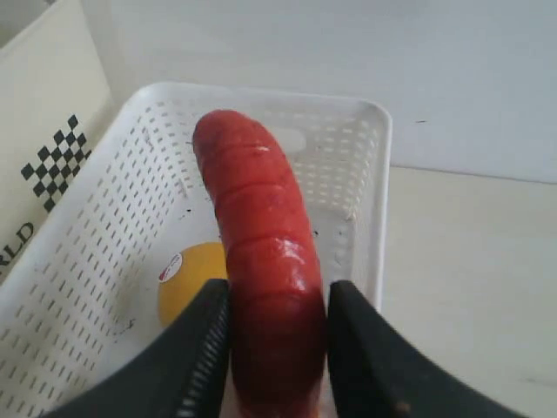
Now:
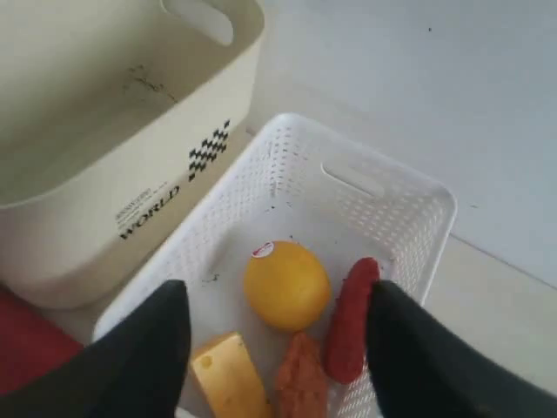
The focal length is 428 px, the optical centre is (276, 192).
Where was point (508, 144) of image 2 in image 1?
[426, 23]
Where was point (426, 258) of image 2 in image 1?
[373, 195]
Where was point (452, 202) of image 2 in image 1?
[382, 114]
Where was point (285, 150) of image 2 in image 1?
[171, 134]
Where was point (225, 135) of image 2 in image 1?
[80, 137]
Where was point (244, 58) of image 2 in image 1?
[44, 22]
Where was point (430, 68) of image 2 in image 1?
out of view
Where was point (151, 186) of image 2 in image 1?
out of view
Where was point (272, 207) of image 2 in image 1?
[188, 211]
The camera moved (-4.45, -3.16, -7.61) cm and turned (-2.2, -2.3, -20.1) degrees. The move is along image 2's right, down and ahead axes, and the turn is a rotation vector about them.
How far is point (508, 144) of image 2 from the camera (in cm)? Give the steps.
In image 1: (426, 23)
Lens distortion: small
With the camera's turn undone = (426, 23) rotated by (2.2, 2.3, 20.1) degrees = (501, 68)
Disparity in y = 68 - 144 = -76 px
Pixels from centre = 68 - 192 = -124 px
Depth = (focal length × move down - pixels from centre × move ahead) / disparity = (428 × (-3.16) - (-124) × (-7.61)) / (-76) = (-1352.48 - 943.64) / (-76) = -2296.12 / (-76) = 30.2 cm
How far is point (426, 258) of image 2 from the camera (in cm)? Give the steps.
In image 1: (373, 195)
Lens distortion: small
With the camera's turn undone = (373, 195) rotated by (2.2, 2.3, 20.1) degrees = (387, 215)
Disparity in y = 215 - 258 = -43 px
Pixels from centre = 215 - 192 = 23 px
Depth = (focal length × move down - pixels from centre × move ahead) / disparity = (428 × (-3.16) - 23 × (-7.61)) / (-43) = (-1352.48 - (-175.03)) / (-43) = -1177.45 / (-43) = 27.4 cm
